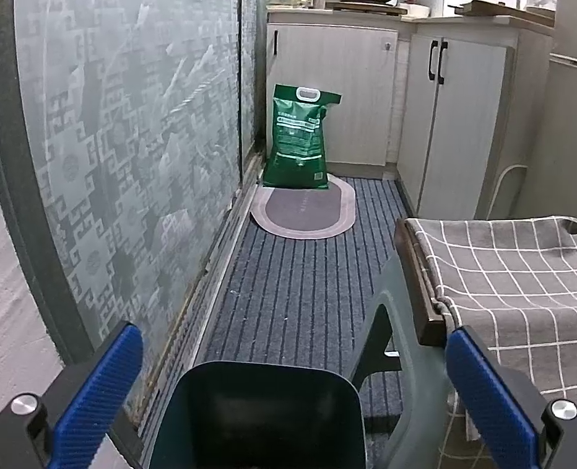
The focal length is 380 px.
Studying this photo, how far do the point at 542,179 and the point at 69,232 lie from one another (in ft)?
2.473

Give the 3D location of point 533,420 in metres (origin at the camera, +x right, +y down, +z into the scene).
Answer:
(0.053, 0.041, 0.063)

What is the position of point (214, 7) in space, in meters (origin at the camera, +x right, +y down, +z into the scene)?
(-0.168, -0.510, 0.738)

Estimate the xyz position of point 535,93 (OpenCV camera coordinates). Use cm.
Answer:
(49.2, -27.5, 60.1)

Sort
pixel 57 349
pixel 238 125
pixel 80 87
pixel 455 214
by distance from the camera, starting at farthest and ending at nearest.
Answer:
1. pixel 238 125
2. pixel 455 214
3. pixel 80 87
4. pixel 57 349

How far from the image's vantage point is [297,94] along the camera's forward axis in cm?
149.0

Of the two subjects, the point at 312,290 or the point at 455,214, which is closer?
the point at 455,214

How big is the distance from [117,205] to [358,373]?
1.535 ft

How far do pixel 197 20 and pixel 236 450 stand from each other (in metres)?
0.772

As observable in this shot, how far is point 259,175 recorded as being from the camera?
1.549 m

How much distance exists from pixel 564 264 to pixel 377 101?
4.229 ft

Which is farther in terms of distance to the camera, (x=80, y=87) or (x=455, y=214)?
(x=455, y=214)

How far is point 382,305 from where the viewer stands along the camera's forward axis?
1.536 feet

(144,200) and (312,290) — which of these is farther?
(312,290)

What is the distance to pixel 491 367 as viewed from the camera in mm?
83

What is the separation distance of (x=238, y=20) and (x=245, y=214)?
63.3cm

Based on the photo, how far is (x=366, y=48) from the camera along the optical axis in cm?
139.1

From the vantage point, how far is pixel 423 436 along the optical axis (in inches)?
11.17

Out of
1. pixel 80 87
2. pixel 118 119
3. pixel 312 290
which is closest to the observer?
pixel 80 87

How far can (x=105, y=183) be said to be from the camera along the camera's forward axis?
41.6 centimetres

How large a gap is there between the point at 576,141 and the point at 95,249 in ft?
2.364

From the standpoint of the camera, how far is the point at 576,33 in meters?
0.438

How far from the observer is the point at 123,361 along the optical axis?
0.098 meters
